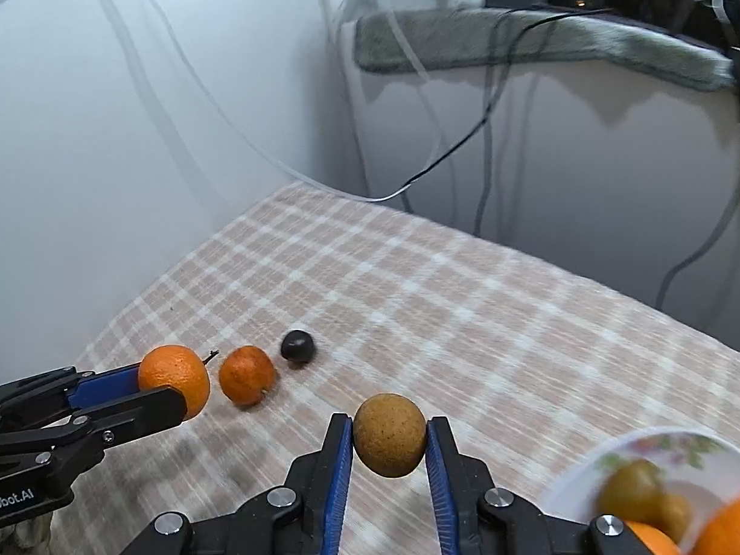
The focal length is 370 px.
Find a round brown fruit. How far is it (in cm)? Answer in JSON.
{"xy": [388, 434], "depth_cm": 10.9}
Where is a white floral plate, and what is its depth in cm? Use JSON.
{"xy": [678, 444], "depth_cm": 14.0}
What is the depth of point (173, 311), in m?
0.32
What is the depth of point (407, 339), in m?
0.25
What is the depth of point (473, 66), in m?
0.32
